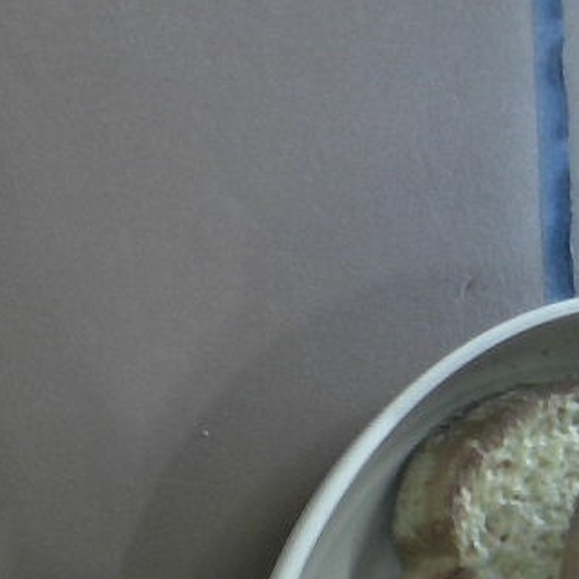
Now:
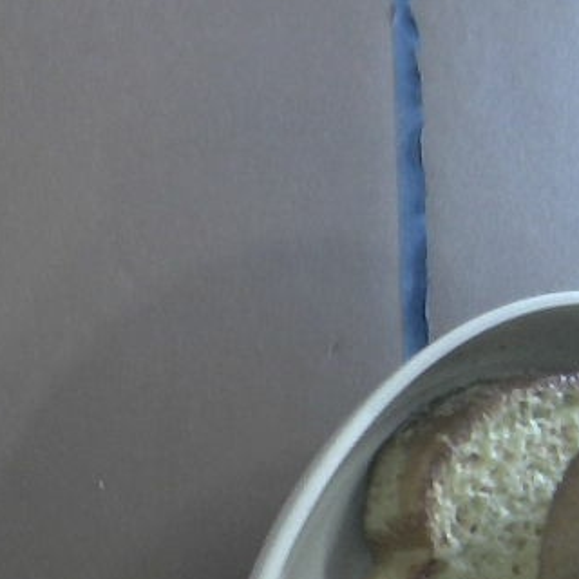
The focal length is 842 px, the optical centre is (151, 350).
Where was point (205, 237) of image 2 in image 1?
[323, 158]
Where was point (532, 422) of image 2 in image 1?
moved
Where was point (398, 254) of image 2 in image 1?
[538, 184]
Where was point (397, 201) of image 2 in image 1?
[536, 124]
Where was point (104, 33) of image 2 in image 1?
out of view
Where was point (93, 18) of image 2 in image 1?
out of view
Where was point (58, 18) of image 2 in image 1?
out of view
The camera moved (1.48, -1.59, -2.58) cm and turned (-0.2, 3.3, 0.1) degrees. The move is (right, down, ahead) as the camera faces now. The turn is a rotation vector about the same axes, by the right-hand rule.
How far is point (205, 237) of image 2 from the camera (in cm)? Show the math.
In image 1: (323, 158)
Lens distortion: small
With the camera's turn undone = (323, 158) rotated by (0.2, -3.3, -0.1) degrees = (273, 157)
Disparity in y = 157 − 237 = -80 px
Pixels from centre = 157 − 350 = -193 px
Depth = (focal length × move down − pixels from centre × move ahead) ÷ disparity = (842 × (-1.59) − (-193) × (-2.58)) ÷ (-80) = (-1338.78 − 497.94) ÷ (-80) = -1836.72 ÷ (-80) = 23.0 cm
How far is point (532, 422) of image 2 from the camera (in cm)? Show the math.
In image 1: it moved, so can't triangulate
Depth by eye ≈ 18.9 cm
